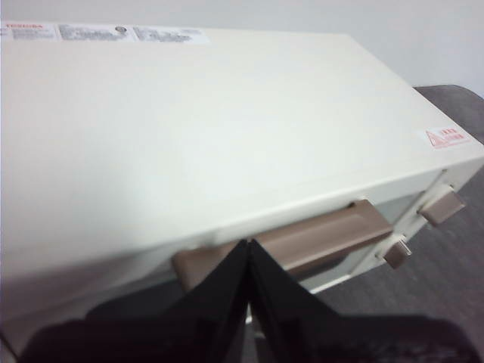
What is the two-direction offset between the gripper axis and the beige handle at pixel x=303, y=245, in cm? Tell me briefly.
Move the gripper 3.0 centimeters right and 2.7 centimeters down.
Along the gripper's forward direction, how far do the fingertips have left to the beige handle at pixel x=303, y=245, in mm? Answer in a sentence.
Moving straight along its axis, the tool tip reaches the level of the beige handle at pixel x=303, y=245 after 59 millimeters.
